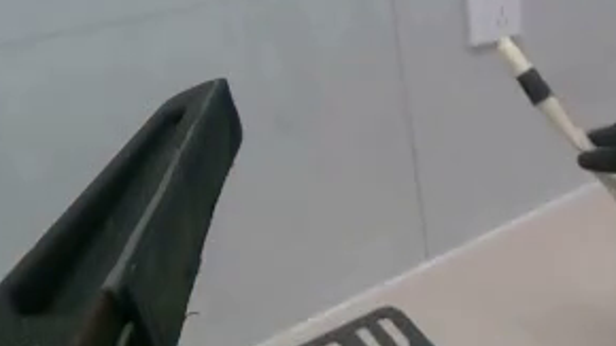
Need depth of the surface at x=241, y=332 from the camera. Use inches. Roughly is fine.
Around 31in.

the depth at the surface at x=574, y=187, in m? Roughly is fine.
Around 1.01m.

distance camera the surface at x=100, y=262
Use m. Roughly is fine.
Around 0.09m.

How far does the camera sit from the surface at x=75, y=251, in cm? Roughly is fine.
Around 10cm.

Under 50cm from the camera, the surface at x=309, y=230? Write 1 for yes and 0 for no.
0

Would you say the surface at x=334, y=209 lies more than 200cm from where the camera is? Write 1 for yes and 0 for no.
0

